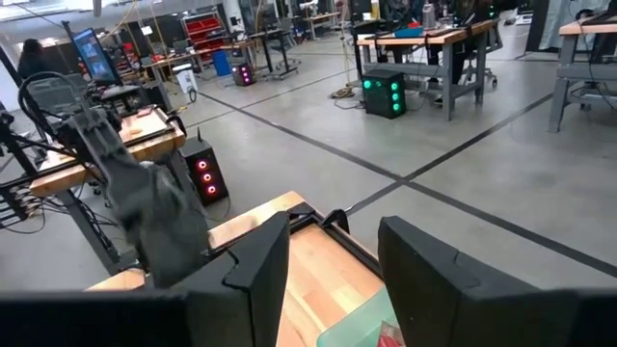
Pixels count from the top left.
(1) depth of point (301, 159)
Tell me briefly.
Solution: The z-distance from the camera to point (301, 159) is 3107 mm.
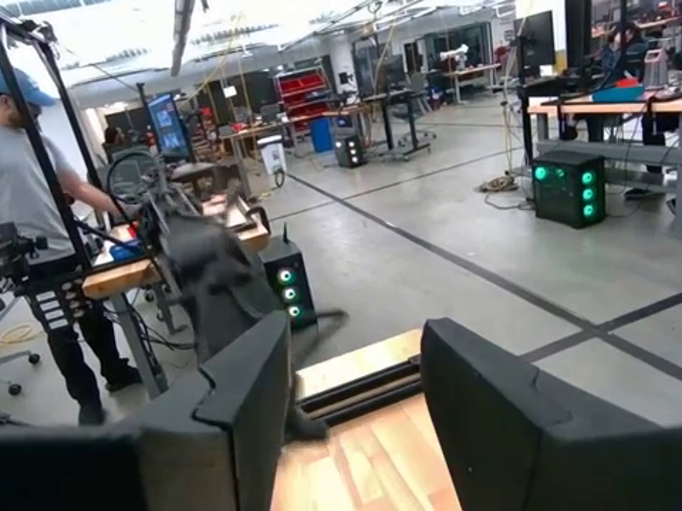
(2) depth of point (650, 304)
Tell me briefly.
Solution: The z-distance from the camera to point (650, 304) is 2367 mm.
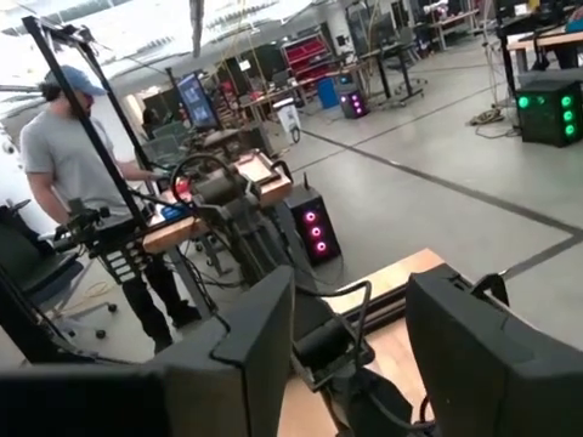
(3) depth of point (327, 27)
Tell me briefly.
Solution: The z-distance from the camera to point (327, 27) is 5686 mm.
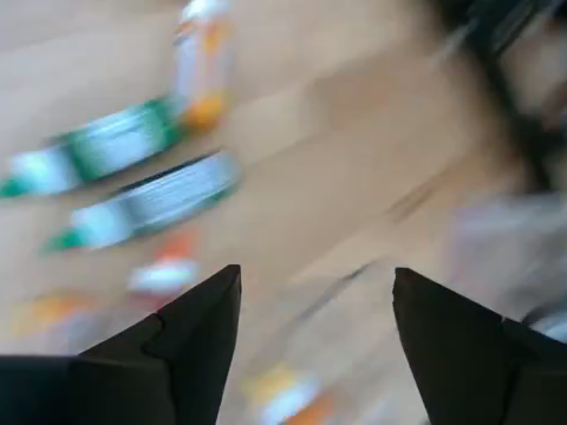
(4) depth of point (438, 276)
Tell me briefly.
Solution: The z-distance from the camera to point (438, 276) is 388 mm.
